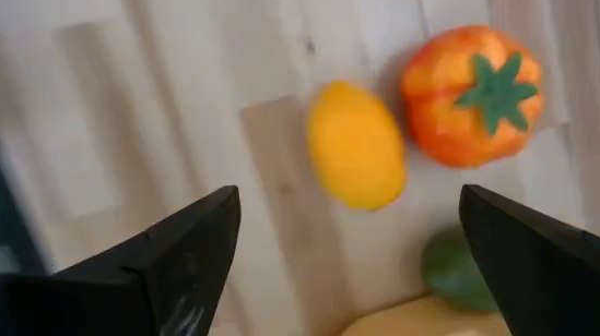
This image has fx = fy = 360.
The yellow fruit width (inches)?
2.0 inches
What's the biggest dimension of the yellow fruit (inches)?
3.0 inches
